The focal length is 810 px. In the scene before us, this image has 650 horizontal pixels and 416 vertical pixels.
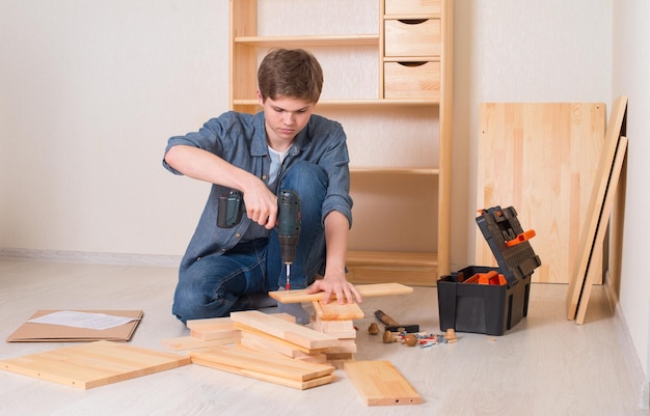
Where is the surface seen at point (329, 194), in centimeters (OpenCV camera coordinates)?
(2, -5, 281)

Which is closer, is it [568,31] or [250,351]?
[250,351]

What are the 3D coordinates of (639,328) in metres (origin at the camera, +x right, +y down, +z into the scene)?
(0.90, 0.35, 2.31)

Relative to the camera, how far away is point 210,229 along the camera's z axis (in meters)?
2.97

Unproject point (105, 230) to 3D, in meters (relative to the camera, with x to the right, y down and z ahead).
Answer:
(-1.26, 0.13, 4.64)

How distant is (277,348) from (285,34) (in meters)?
2.36

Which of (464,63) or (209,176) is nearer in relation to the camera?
(209,176)

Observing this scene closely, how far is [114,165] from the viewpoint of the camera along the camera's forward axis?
4.60m

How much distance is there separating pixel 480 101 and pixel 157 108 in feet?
5.81

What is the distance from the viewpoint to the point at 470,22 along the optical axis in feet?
13.3

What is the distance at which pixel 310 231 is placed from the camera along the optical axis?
290cm

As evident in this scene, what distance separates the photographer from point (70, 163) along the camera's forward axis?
466cm

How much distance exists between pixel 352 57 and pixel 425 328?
5.95 ft

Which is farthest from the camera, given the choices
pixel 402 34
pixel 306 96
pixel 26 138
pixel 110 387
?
pixel 26 138

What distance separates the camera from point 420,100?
378cm

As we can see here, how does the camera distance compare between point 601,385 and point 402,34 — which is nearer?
point 601,385

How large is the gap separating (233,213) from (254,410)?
73 centimetres

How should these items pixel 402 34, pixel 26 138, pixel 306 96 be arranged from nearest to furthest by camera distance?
pixel 306 96, pixel 402 34, pixel 26 138

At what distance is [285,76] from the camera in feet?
8.47

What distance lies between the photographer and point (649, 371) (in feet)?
6.63

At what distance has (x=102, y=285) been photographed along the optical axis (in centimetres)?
383

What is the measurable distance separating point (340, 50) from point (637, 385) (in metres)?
2.58

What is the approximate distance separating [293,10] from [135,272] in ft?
5.32
